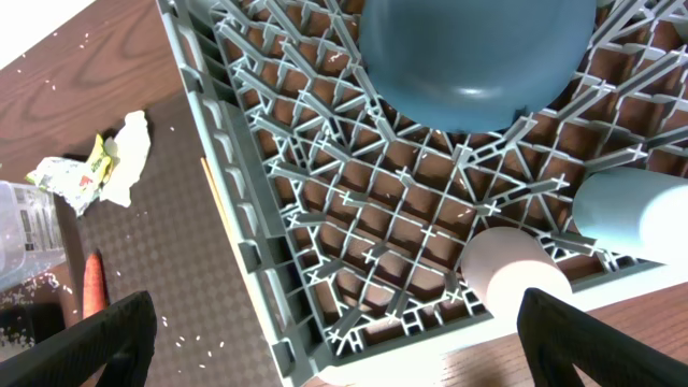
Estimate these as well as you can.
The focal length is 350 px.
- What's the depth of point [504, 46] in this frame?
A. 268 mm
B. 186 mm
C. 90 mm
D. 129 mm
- A.
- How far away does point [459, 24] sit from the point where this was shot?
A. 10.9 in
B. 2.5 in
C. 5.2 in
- A.
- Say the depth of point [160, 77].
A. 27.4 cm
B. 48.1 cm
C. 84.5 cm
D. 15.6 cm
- B.
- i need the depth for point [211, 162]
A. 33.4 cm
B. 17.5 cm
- A.
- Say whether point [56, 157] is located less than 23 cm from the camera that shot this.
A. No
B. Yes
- A.
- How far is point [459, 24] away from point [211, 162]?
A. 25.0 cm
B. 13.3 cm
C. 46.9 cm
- A.
